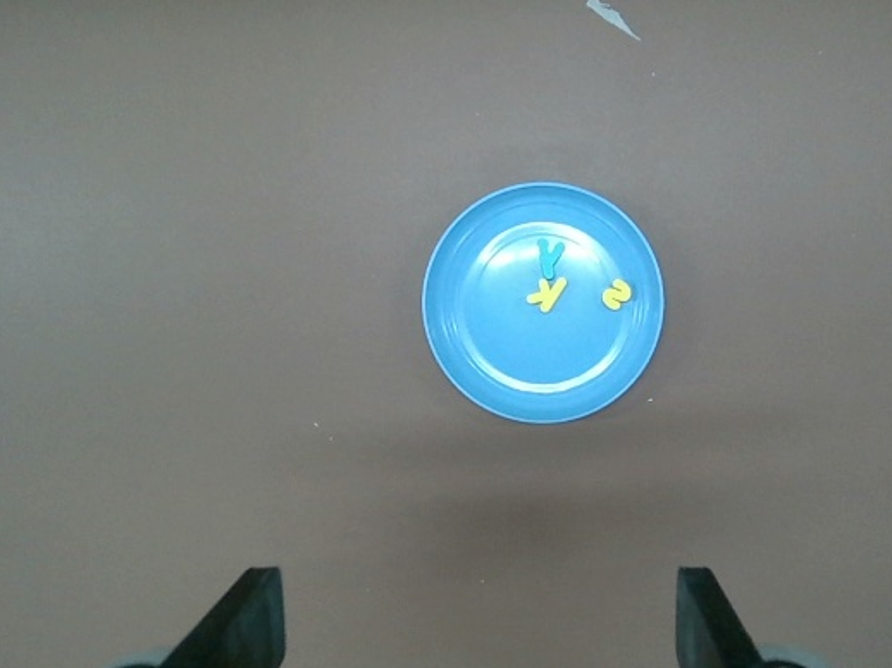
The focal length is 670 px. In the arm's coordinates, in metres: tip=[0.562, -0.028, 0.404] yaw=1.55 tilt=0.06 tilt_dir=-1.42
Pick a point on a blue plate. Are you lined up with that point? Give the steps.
Blue plate: pixel (543, 286)
Where the gripper would land: (541, 356)
Offset right in the image ≈ 0.002 m
Offset up in the image ≈ 0.059 m
Image right, in the arm's axes = (cos(yaw), sin(yaw)) = (cos(1.55), sin(1.55)) = (0.021, 1.000)
Image up, in the arm's axes = (-sin(yaw), cos(yaw)) = (-1.000, 0.021)
Move = offset right · image right + offset up · image up = 0.002 · (0.021, 1.000) + 0.059 · (-1.000, 0.021) = (-0.059, 0.003) m
Target = tip + move = (0.562, -0.028) + (-0.059, 0.003) = (0.503, -0.025) m
Distance to move = √((-0.059)² + 0.003²) = 0.059 m
Lined up (within 0.02 m)? 0.059 ≥ 0.02, so no
